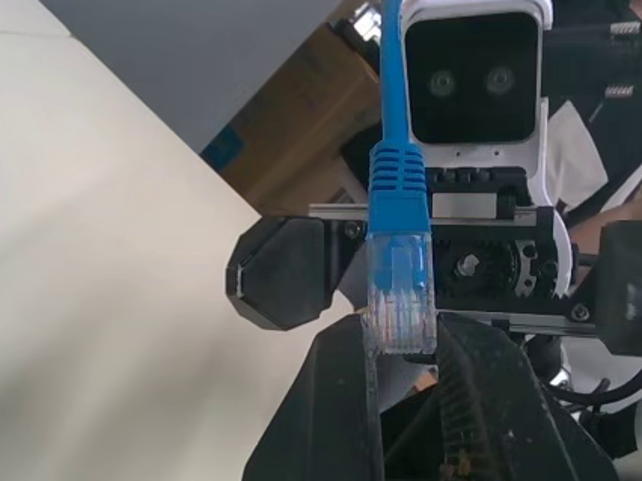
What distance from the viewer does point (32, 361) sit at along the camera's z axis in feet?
0.923

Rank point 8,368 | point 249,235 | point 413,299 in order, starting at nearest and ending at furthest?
1. point 413,299
2. point 249,235
3. point 8,368

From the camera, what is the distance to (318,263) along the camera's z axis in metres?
0.165

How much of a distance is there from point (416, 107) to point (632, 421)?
21.9 cm

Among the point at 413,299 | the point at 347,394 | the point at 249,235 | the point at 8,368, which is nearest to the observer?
the point at 347,394

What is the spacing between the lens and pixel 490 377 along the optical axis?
73mm

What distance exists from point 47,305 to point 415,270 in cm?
26.6

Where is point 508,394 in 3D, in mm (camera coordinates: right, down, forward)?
(23, 19, 69)

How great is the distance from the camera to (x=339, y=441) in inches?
2.55

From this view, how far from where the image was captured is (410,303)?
0.099 m

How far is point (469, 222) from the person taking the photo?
0.175m

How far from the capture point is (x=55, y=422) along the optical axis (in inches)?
10.47

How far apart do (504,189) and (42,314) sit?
24.4 cm

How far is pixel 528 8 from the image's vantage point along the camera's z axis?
15.9 cm

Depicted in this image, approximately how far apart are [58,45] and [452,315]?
59.2cm

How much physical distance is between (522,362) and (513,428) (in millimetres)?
13

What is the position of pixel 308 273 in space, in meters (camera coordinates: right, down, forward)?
(-0.003, 0.009, 0.161)

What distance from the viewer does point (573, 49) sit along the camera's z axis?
168 mm

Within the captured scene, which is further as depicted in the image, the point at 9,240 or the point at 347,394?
the point at 9,240

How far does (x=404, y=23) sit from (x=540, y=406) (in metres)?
0.132

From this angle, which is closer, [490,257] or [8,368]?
[490,257]

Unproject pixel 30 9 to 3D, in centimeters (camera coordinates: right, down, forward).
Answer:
(-27.7, -22.1, 59.4)

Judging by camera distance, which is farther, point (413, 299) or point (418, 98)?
point (418, 98)
